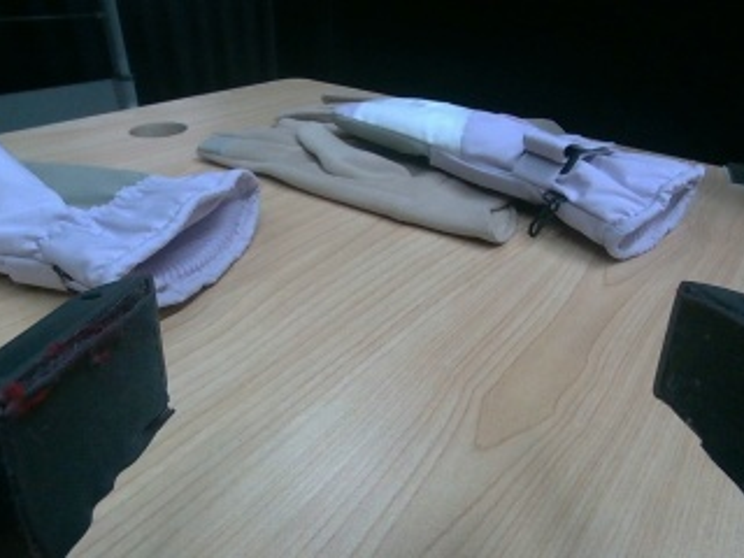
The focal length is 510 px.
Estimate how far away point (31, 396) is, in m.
0.058
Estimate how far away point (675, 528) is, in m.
0.140
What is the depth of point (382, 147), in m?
0.366
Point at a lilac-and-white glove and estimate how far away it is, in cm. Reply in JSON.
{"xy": [617, 191], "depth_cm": 26.2}
